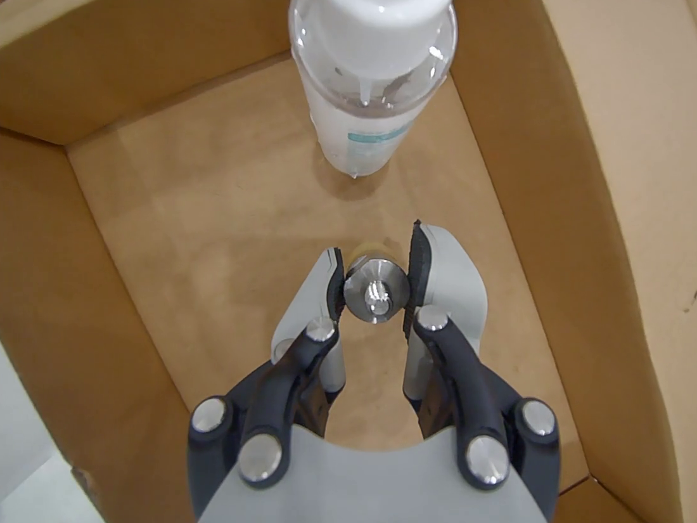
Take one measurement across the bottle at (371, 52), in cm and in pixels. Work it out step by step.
Actual span ≈ 3.8 cm
Opposite edges: (292, 52), (454, 52)
Span in the image = 454 - 292 = 162 px
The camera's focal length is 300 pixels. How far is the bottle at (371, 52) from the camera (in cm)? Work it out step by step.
Depth = focal length · actual span / span in the image = 300 · 3.8 / 162 = 7.0 cm
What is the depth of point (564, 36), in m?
0.103
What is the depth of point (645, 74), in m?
0.131
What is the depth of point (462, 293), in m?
0.099
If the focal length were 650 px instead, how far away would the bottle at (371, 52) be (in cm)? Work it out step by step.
Depth = focal length · actual span / span in the image = 650 · 3.8 / 162 = 15.2 cm
